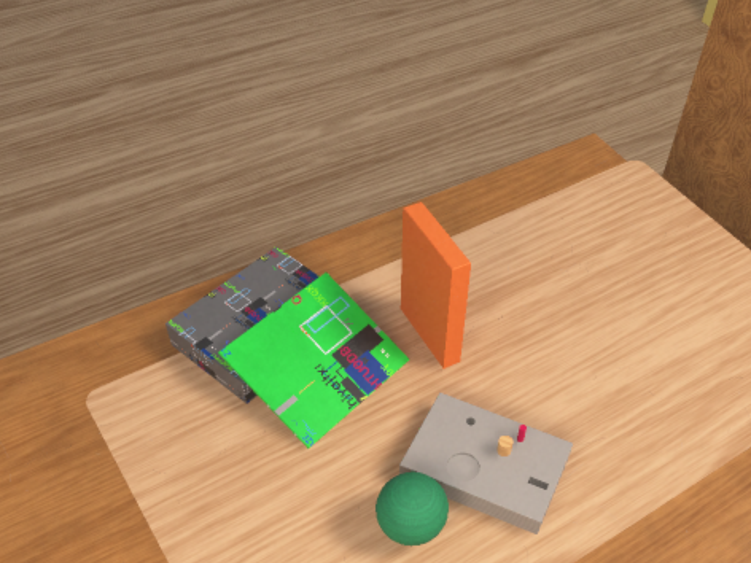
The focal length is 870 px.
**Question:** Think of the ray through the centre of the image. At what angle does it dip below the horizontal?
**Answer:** Approximately 46°

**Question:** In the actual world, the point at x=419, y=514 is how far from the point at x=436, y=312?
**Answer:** Approximately 19 cm

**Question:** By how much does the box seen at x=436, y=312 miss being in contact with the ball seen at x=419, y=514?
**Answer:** Approximately 13 cm

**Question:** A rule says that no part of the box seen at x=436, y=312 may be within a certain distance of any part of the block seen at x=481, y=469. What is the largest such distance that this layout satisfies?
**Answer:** Approximately 4 cm

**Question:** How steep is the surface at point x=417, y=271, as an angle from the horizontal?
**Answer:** Approximately 90°

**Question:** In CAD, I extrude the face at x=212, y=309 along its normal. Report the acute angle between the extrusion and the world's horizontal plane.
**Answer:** Approximately 90°

